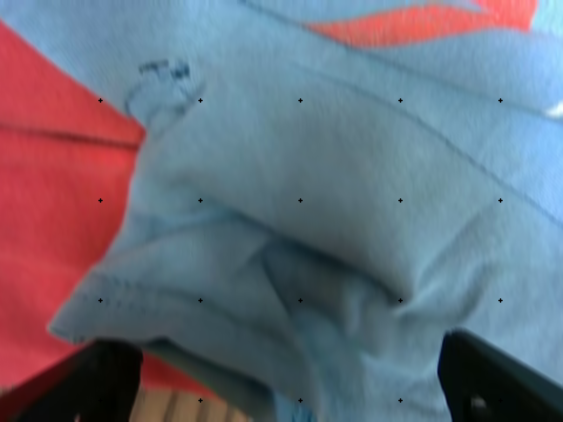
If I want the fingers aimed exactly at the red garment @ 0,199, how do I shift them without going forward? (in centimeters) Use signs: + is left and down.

(8.0, -3.0)

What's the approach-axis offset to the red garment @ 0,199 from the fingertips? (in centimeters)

2.4

